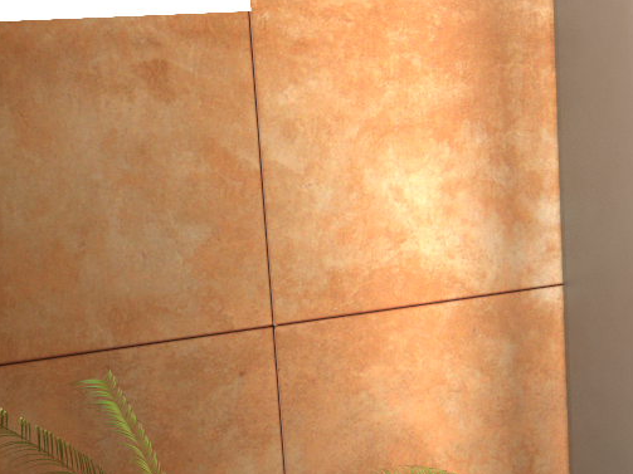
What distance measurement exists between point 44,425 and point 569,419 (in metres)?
1.38

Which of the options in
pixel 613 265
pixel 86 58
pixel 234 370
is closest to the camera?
pixel 86 58

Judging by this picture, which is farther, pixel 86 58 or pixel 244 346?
pixel 244 346

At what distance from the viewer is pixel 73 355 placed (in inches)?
94.5

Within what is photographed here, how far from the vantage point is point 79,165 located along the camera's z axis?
238cm

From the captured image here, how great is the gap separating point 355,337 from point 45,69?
0.95 m

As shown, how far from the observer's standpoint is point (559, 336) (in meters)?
2.93

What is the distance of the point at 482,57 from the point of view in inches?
110

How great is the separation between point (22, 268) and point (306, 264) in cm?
66

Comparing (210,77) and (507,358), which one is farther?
(507,358)

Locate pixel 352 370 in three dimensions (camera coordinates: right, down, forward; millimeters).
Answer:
(88, 322, 2686)

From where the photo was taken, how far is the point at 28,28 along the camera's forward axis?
2.33m

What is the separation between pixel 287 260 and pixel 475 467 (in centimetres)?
75

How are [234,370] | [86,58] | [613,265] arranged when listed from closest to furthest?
[86,58] < [234,370] < [613,265]

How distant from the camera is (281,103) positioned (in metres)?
2.57

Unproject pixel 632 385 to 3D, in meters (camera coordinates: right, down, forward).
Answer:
(0.75, 0.36, 2.70)

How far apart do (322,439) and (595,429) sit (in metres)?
0.71

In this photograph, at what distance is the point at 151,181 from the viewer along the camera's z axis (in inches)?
96.6

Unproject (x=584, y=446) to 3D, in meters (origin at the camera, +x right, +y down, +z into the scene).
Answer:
(0.69, 0.54, 2.89)

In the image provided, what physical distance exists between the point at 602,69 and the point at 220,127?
914mm

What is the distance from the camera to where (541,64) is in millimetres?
2857

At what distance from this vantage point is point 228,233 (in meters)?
2.54

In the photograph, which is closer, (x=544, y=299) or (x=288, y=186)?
(x=288, y=186)
